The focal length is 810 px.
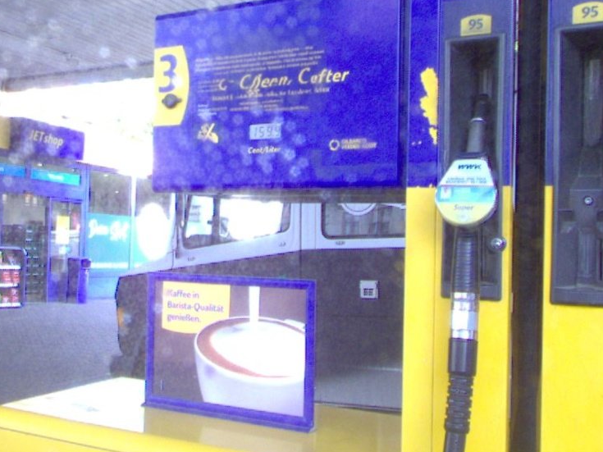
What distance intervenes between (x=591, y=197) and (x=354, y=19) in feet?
1.41

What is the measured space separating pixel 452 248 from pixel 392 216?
0.13 meters

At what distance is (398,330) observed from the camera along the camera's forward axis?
5.42m

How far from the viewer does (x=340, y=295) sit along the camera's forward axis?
559 centimetres

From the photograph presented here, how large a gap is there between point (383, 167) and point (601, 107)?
34 centimetres

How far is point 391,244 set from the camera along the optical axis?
1400 millimetres

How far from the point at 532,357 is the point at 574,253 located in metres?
3.95

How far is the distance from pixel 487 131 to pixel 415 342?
4.16 meters

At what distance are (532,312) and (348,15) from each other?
3863mm

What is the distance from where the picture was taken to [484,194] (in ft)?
4.46

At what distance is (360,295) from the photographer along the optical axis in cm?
546

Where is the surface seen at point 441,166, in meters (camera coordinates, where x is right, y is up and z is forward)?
(0.19, 0.08, 1.19)

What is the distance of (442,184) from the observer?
4.03 feet

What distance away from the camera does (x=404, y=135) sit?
124 cm

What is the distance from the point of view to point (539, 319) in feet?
16.8

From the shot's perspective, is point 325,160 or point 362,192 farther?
point 362,192

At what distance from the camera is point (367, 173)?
50.7 inches

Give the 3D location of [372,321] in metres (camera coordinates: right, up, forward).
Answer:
(0.46, -0.60, 5.53)

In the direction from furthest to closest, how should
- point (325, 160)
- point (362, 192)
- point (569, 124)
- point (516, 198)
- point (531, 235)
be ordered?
point (569, 124)
point (362, 192)
point (516, 198)
point (325, 160)
point (531, 235)

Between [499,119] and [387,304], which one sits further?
[387,304]

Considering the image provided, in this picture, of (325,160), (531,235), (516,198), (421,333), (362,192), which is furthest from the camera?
(421,333)

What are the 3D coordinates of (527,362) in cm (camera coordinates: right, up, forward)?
(132, -78, 517)
